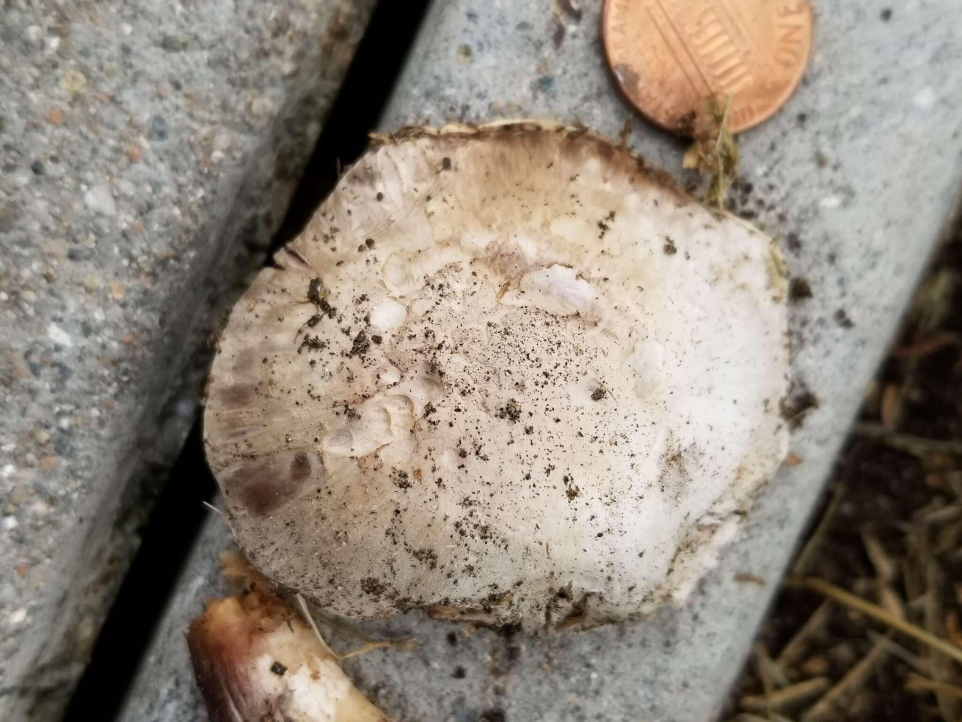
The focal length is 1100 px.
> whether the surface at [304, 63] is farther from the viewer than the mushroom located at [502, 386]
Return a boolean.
True
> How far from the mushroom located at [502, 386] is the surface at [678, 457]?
1.9 cm
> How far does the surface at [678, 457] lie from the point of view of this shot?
Somewhere near 10.3 cm.
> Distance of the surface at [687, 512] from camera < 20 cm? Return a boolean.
True
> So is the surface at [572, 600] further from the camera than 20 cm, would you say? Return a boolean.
False
